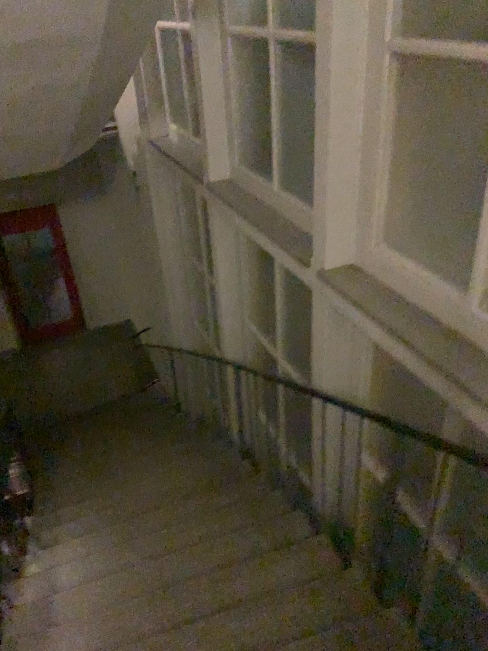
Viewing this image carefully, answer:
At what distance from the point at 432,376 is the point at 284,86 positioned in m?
1.71

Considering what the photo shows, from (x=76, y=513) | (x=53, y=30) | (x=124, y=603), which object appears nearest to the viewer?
(x=124, y=603)

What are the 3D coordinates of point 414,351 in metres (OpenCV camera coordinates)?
(0.68, 0.13, 2.14)

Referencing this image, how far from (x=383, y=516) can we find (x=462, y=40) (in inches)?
70.0

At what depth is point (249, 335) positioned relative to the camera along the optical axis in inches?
174

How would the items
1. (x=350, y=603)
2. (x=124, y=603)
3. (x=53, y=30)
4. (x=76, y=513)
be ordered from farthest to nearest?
1. (x=76, y=513)
2. (x=53, y=30)
3. (x=124, y=603)
4. (x=350, y=603)

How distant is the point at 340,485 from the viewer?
326cm

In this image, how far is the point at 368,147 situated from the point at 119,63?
6.60 ft

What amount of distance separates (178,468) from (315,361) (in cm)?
186

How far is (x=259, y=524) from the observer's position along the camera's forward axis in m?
3.09

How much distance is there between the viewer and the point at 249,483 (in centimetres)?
374

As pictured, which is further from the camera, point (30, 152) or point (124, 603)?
point (30, 152)

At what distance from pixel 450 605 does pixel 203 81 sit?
3.41 m

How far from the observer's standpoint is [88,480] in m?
4.47

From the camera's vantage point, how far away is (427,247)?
219 cm

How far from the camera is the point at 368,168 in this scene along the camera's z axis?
236 cm

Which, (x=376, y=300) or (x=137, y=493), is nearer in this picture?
(x=376, y=300)

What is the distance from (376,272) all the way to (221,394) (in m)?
2.55

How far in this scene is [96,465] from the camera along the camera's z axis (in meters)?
4.82

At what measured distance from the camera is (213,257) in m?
4.39

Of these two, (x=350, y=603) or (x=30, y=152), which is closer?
(x=350, y=603)

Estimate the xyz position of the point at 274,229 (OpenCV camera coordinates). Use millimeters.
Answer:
(192, -543, 3270)

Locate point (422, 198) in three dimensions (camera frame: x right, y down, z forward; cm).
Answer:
(71, -48, 215)
